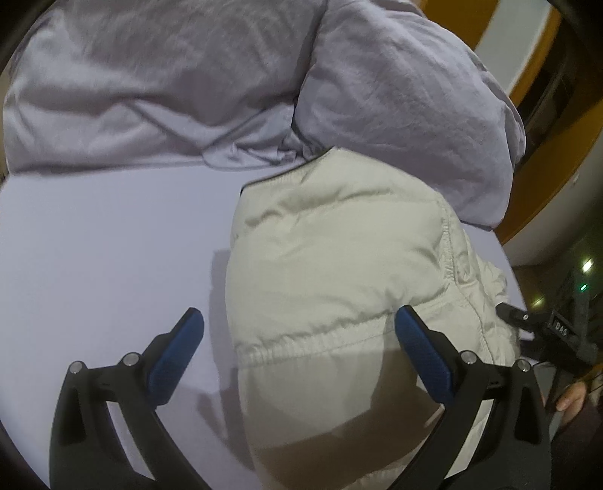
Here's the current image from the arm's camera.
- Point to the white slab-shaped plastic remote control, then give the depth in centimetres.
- I don't see the white slab-shaped plastic remote control anywhere in the frame.
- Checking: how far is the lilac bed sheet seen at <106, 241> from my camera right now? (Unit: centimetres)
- 16.3 centimetres.
